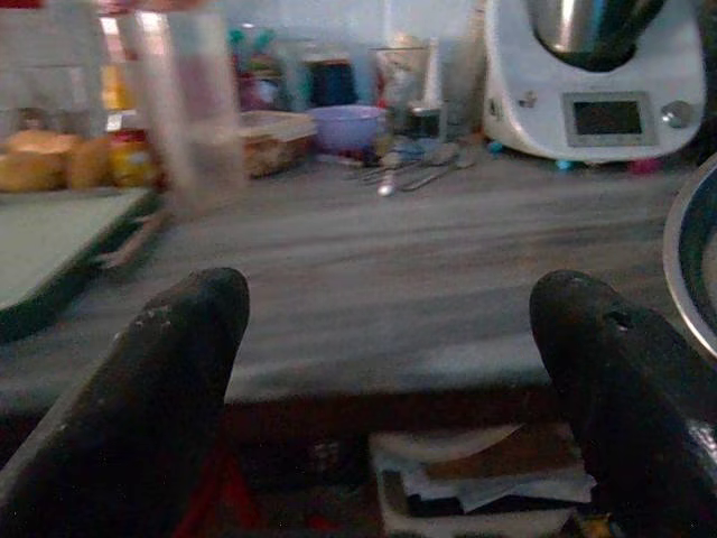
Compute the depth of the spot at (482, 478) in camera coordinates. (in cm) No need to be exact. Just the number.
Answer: 68
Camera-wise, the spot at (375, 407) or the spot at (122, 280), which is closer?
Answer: spot at (375, 407)
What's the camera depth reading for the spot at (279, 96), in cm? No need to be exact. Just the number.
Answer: 78
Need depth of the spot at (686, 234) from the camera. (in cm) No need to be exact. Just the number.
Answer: 20
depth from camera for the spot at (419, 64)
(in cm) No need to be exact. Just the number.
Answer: 76
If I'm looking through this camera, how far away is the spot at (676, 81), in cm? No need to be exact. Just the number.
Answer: 62
